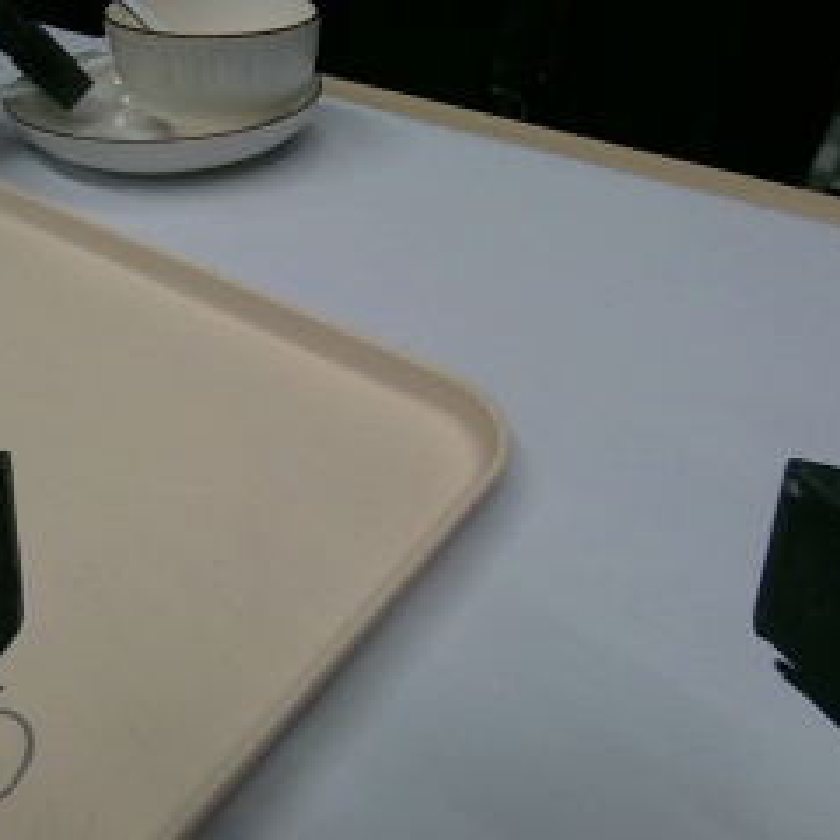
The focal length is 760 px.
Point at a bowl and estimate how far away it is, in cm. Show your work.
Location: (222, 71)
Edge pixels: (117, 64), (313, 64)
Size in the image = 313 - 117 = 196 px
Real size ≈ 10.5 cm
Depth = focal length · real size / size in the image = 760 · 10.5 / 196 = 40.7 cm
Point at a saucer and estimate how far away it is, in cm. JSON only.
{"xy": [194, 148], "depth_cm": 38.4}
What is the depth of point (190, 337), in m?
0.290
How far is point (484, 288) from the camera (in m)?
0.319
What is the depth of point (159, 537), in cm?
21.7
